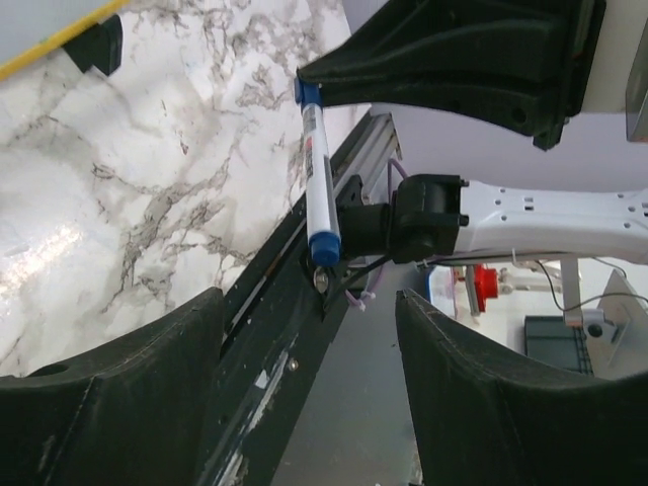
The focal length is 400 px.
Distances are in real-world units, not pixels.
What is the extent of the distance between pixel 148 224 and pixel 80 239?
0.147 feet

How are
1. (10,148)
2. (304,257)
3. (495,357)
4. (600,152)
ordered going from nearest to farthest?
(495,357) < (10,148) < (304,257) < (600,152)

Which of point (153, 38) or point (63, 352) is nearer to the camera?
point (63, 352)

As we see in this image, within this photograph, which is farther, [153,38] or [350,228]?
[350,228]

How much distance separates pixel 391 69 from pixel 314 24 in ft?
1.142

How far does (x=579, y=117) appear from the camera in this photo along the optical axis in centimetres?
59.4

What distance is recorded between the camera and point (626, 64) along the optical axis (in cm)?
15.3

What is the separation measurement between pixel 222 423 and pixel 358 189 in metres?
0.354

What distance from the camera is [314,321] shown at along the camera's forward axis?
1.401ft

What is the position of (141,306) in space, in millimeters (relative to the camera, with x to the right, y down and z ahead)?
(-115, 36, 244)

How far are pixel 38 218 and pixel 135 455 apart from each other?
0.550ft

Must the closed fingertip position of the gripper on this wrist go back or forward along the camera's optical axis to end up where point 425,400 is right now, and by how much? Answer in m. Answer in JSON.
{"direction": "back", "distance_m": 0.044}

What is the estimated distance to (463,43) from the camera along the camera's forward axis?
171 millimetres

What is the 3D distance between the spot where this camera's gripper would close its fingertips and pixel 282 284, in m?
0.240

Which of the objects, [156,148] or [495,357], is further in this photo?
[156,148]

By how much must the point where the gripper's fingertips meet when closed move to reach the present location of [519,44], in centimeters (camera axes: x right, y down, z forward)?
(8.4, -10.0, 0.8)

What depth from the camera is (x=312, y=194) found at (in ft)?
0.460

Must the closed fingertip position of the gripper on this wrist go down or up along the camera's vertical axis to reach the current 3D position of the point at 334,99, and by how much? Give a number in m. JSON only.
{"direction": "up", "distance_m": 0.097}

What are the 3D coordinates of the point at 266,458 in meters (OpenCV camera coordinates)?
(-0.052, 0.181, 0.338)

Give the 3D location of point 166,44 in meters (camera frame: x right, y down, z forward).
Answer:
(-0.112, -0.143, 0.275)

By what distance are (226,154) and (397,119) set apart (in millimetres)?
463

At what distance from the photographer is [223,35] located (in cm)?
32.9

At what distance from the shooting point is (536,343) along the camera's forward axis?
2.414 m

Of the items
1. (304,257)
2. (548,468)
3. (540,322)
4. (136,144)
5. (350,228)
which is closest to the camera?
(548,468)

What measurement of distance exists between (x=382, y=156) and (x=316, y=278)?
320 mm

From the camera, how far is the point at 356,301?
1.698 feet

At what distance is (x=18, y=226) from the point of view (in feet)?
0.616
